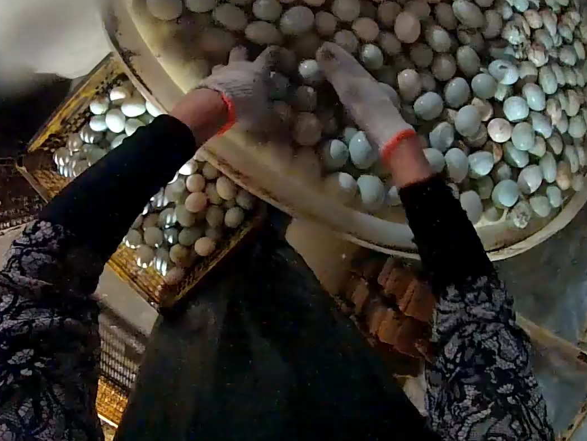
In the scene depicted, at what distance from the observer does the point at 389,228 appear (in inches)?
15.99

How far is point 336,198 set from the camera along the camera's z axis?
43.2 centimetres

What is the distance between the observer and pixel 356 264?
1189 mm

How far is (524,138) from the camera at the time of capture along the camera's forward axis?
455mm

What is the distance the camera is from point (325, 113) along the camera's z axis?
0.446 m

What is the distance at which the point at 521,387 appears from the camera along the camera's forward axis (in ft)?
0.657

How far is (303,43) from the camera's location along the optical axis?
42.6 cm

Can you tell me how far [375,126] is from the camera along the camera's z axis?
36.3 cm

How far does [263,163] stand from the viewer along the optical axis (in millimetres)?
411

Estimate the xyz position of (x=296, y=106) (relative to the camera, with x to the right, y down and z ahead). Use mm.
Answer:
(7, -150, 436)
